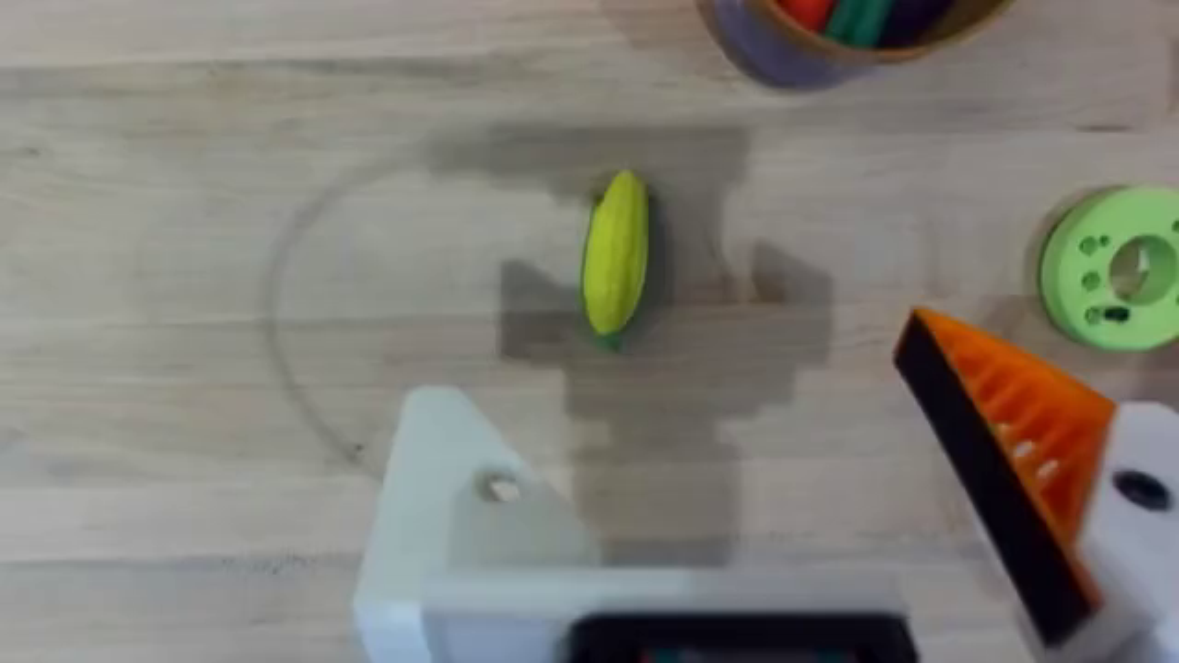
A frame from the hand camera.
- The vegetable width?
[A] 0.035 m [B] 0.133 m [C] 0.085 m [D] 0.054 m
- A
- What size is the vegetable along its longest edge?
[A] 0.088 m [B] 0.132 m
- A
